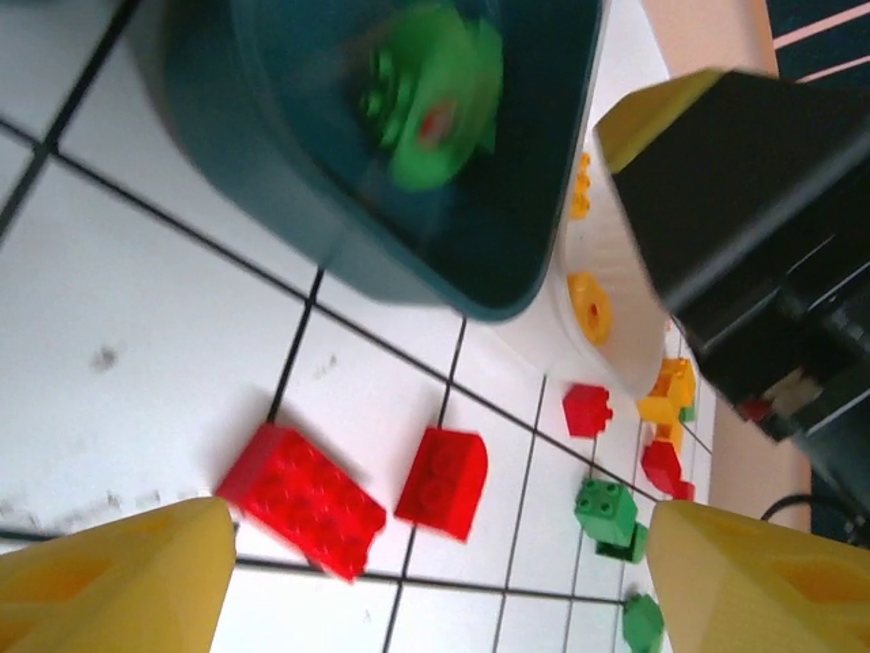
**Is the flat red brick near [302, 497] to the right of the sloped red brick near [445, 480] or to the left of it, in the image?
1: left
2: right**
1: left

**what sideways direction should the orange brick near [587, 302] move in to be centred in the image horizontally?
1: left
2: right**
1: left

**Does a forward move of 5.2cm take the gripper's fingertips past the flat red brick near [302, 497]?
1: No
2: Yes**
1: No

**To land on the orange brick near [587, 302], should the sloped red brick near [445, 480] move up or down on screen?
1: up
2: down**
1: up

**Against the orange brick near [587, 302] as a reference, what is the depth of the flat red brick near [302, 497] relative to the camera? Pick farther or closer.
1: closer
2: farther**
1: closer

